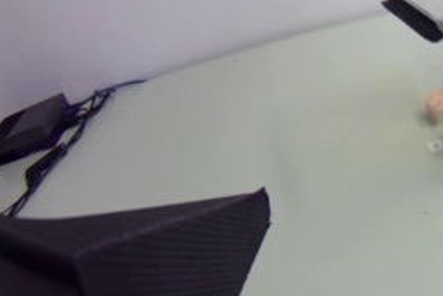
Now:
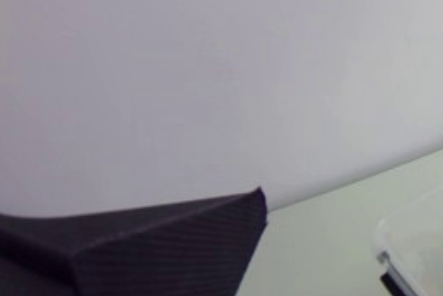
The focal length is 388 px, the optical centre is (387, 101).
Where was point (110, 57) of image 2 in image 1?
out of view
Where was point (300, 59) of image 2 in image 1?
out of view
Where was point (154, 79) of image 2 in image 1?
out of view
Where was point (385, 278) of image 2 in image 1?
[386, 0]
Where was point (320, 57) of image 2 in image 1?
out of view
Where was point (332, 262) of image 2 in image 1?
[346, 67]
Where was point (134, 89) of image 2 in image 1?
out of view
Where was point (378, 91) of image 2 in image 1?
out of view
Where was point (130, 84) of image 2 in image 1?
out of view
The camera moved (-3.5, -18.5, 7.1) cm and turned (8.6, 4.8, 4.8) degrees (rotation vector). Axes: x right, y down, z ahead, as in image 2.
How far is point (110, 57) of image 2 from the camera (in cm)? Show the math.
Match in image 1: out of view, so can't triangulate
Depth ≈ 44.7 cm
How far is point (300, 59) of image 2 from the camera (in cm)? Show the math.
Match in image 1: out of view, so can't triangulate
Depth ≈ 55.4 cm
